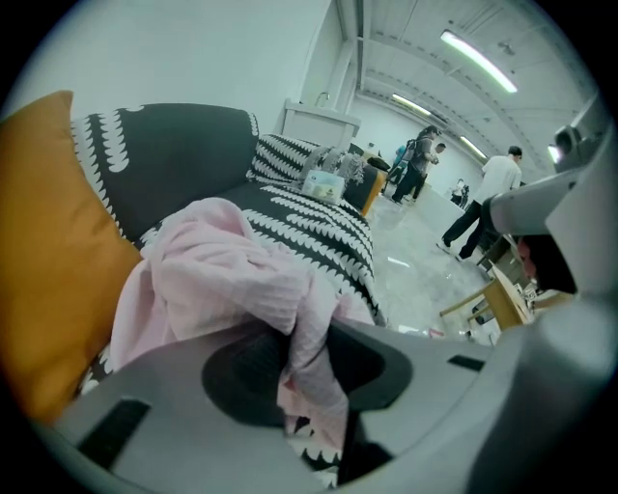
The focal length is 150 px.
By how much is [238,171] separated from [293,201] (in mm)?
258

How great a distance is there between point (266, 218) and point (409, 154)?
2.697m

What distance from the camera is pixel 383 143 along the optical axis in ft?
10.184

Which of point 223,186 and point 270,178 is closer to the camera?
point 223,186

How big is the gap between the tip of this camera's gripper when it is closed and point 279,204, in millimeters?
365

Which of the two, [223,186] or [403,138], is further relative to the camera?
[403,138]

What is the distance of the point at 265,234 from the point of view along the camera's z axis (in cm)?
28.9

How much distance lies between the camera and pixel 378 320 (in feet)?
0.772

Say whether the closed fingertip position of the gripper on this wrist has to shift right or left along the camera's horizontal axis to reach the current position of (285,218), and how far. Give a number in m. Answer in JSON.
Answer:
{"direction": "left", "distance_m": 0.072}

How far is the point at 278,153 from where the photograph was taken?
1.701ft

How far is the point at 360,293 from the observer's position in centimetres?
26.1

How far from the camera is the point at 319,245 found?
312 mm

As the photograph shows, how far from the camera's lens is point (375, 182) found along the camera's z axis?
0.532 metres

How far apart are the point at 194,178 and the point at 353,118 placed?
33.95 inches

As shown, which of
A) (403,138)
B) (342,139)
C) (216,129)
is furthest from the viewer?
(403,138)

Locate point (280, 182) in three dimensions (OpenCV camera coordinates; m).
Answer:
(-0.122, -0.267, 0.545)

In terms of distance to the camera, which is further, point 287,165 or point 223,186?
point 287,165

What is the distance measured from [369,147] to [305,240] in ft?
14.155

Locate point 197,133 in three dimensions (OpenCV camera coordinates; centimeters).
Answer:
(-31.0, -31.7, 27.4)

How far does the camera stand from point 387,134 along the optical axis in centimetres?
293.4

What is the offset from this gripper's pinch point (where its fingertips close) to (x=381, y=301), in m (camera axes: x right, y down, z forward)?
(0.374, 0.228, 0.610)

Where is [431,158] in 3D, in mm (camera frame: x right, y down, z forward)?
(1814, -1381, 1623)

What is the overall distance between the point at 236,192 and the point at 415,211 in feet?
9.567

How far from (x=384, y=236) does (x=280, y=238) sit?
1.215 meters

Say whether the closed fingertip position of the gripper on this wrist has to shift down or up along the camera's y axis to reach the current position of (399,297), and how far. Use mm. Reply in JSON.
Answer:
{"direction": "down", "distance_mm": 233}

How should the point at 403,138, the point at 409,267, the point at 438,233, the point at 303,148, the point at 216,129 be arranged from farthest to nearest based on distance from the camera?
1. the point at 403,138
2. the point at 438,233
3. the point at 409,267
4. the point at 303,148
5. the point at 216,129

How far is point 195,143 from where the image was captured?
0.280 metres
